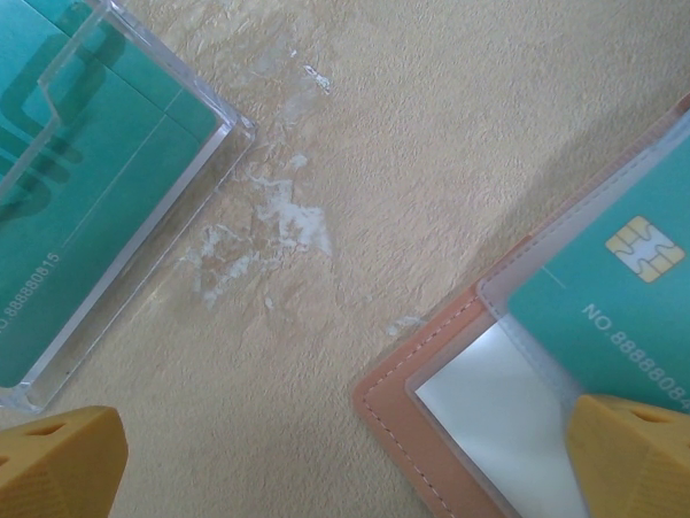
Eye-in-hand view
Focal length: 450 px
(1) I want to know how far the spot at <359, 206> is from the camera. Round it. Tell me briefly.
Solution: Close to 0.12 metres.
(2) Let me know whether the spot at <485, 103> is farther from the camera than 0.25 metres. Reply YES or NO.
Solution: NO
(3) Where in the image can you see a teal-green credit card?
Solution: <635, 300>
